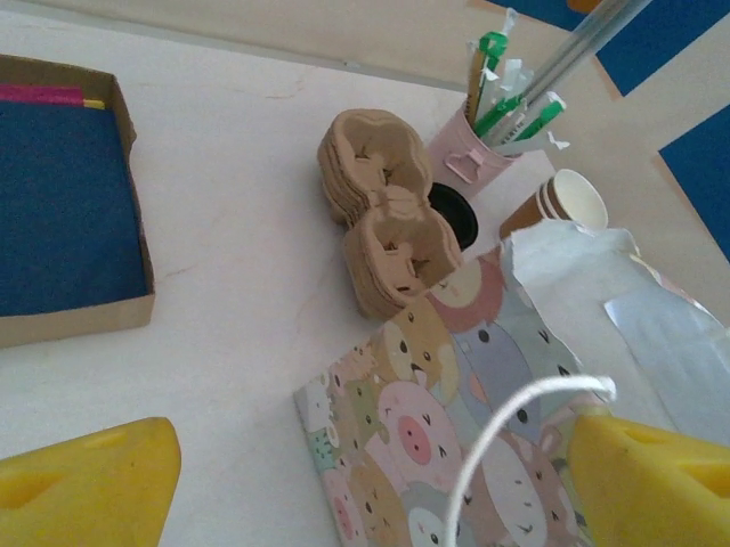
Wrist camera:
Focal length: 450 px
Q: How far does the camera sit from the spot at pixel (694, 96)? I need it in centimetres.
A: 66.5 cm
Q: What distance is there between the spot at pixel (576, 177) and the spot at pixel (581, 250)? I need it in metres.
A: 0.370 m
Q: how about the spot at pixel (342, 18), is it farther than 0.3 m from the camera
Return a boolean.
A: true
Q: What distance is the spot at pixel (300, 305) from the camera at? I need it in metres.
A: 0.424 m
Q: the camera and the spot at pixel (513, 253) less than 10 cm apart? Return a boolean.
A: false
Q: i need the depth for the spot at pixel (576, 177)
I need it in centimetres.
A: 55.0 cm
